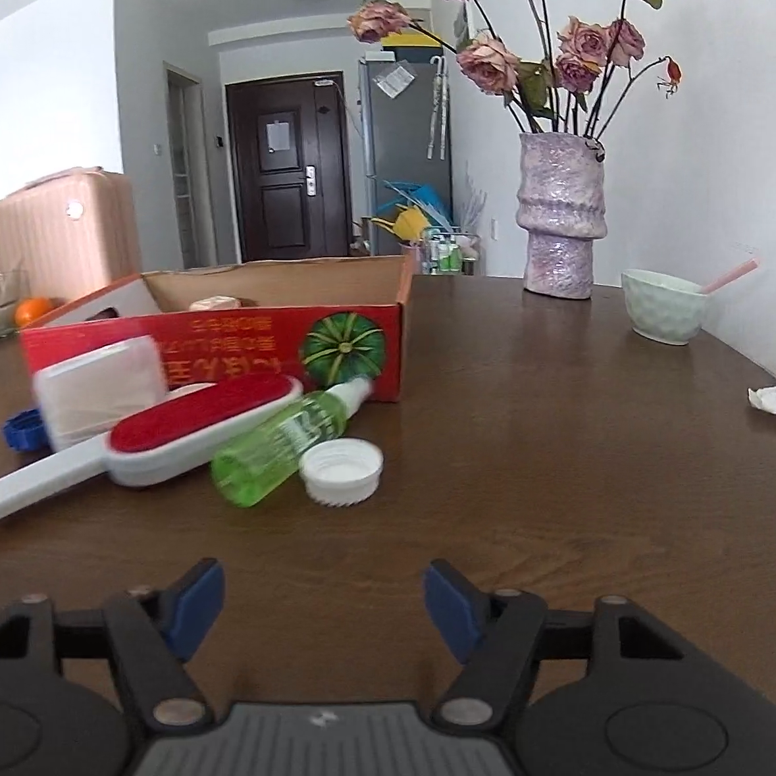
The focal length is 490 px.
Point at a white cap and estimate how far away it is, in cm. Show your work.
Location: (342, 470)
Opposite edges: (303, 480), (383, 464)
Span in pixels = √((383 − 303)² + (480 − 464)²) = 82 px
Physical span ≈ 4.0 cm
Depth = focal length × physical span ÷ span in pixels = 490 × 4.0 ÷ 82 = 23.9 cm
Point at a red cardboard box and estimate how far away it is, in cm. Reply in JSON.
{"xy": [219, 353], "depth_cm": 33.3}
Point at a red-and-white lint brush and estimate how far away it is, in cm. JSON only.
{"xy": [166, 442], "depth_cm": 25.4}
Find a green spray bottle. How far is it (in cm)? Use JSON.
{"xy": [288, 439], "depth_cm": 24.8}
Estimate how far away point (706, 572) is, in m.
0.169
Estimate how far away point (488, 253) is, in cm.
188.6
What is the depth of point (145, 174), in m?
2.679
